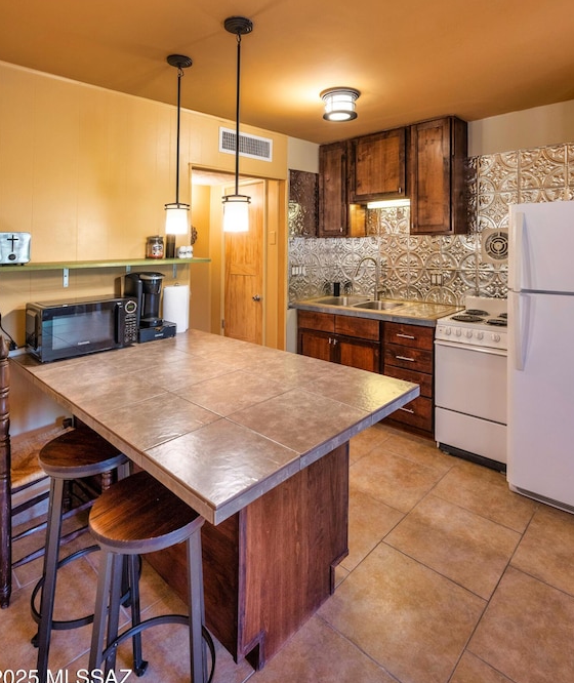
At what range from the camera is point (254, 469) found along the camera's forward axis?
1.16 metres

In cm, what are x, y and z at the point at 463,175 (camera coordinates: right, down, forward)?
(141, -132, 337)

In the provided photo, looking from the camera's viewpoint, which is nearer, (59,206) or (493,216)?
(59,206)

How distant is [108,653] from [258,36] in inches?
96.2

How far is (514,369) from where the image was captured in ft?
8.18

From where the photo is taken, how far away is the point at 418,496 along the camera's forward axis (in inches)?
104

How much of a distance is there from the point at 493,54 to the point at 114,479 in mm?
2770

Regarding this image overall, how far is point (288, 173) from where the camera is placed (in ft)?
12.5

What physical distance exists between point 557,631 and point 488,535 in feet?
1.89

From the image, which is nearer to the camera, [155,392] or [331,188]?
[155,392]

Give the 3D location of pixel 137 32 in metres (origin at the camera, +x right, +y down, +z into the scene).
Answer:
(-0.68, -1.41, 1.95)

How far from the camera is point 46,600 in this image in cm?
150

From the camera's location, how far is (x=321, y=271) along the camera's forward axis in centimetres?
430

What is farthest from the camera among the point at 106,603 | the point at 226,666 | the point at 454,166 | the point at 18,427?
the point at 454,166

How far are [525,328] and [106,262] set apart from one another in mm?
2495

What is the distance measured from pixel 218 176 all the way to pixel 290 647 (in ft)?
11.8

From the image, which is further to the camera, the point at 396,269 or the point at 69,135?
the point at 396,269

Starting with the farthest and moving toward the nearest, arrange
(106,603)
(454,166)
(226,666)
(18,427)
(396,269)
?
(396,269)
(454,166)
(18,427)
(226,666)
(106,603)

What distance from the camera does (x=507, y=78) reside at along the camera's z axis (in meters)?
2.43

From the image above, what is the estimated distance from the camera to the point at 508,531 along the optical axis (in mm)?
2307

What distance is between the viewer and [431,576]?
200 centimetres

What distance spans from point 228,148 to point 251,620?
3.06 meters

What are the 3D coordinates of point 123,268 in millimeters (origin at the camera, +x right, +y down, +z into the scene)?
(-1060, -481, 2847)
